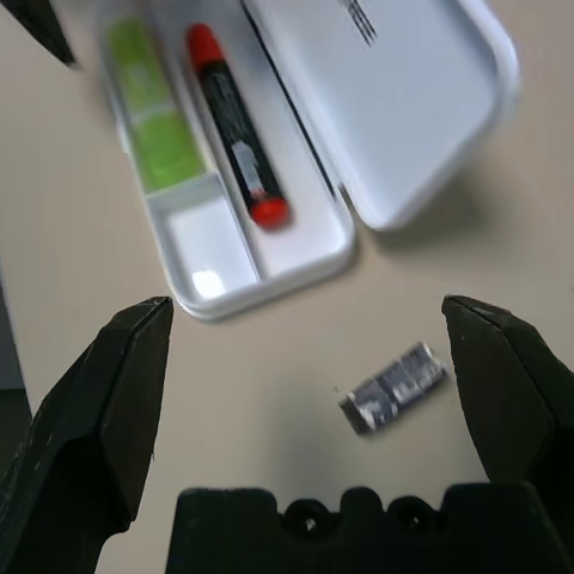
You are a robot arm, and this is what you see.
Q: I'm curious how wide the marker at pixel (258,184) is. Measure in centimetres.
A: 1.6 cm
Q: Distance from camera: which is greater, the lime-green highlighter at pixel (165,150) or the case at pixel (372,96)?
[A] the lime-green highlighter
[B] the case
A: [A]
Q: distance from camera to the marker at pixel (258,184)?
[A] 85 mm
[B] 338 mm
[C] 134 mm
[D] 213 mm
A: [D]
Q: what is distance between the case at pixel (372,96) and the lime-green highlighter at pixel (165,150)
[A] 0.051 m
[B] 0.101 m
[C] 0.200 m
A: [B]
